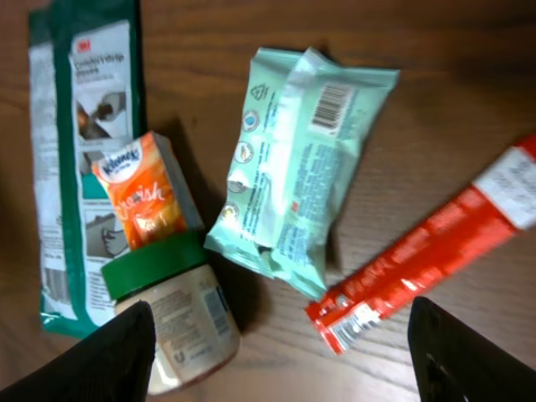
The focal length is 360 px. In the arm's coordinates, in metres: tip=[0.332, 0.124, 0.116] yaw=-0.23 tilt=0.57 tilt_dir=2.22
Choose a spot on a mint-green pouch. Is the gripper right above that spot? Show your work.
Mint-green pouch: pixel (315, 99)
Going straight down, the gripper lands at: (375, 245)
Gap right in the picture ≈ -0.028 m
Gap up in the picture ≈ 0.081 m
Picture right, in the arm's axes = (cos(yaw), sin(yaw)) = (cos(-0.23), sin(-0.23)) = (0.974, -0.228)
Picture up, in the arm's axes = (-sin(yaw), cos(yaw)) = (0.228, 0.974)
Move = gap right × picture right + gap up × picture up = -0.028 × (0.974, -0.228) + 0.081 × (0.228, 0.974) = (-0.009, 0.085) m
Target = tip + move = (0.332, 0.124) + (-0.009, 0.085) = (0.323, 0.209) m
Distance to move = √((-0.009)² + 0.085²) = 0.085 m
Lined up (within 0.02 m)? 0.085 ≥ 0.02, so no
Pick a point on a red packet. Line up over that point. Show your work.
Red packet: pixel (533, 183)
Going straight down, the gripper lands at: (375, 245)
Gap right in the picture ≈ 0.073 m
Gap up in the picture ≈ 0.037 m
Picture right, in the arm's axes = (cos(yaw), sin(yaw)) = (cos(-0.23), sin(-0.23)) = (0.974, -0.228)
Picture up, in the arm's axes = (-sin(yaw), cos(yaw)) = (0.228, 0.974)
Move = gap right × picture right + gap up × picture up = 0.073 × (0.974, -0.228) + 0.037 × (0.228, 0.974) = (0.080, 0.019) m
Target = tip + move = (0.332, 0.124) + (0.080, 0.019) = (0.412, 0.143) m
Distance to move = √(0.080² + 0.019²) = 0.082 m
Already lined up (within 0.02 m)? 0.082 ≥ 0.02, so no
